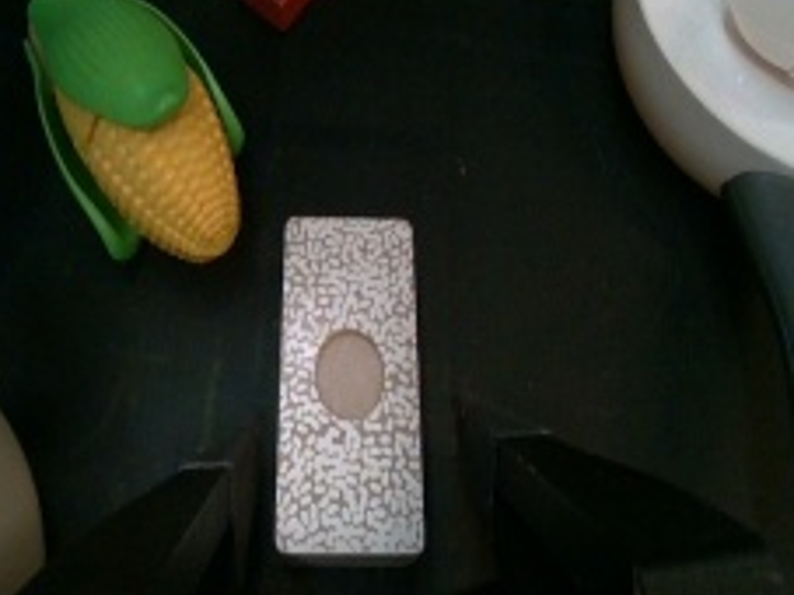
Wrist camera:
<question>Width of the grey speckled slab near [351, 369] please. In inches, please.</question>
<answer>Maybe 1.3 in.</answer>
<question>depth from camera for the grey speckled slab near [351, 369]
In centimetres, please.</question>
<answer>The camera is 14.4 cm from the grey speckled slab near [351, 369].</answer>
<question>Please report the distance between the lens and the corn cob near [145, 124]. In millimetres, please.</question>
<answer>Looks like 142 mm.</answer>
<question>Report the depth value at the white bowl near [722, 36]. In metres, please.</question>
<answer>Somewhere near 0.207 m.</answer>
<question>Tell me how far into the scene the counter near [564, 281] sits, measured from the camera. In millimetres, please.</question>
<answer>Around 179 mm.</answer>
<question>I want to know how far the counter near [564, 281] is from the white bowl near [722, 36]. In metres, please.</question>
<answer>About 0.107 m.</answer>
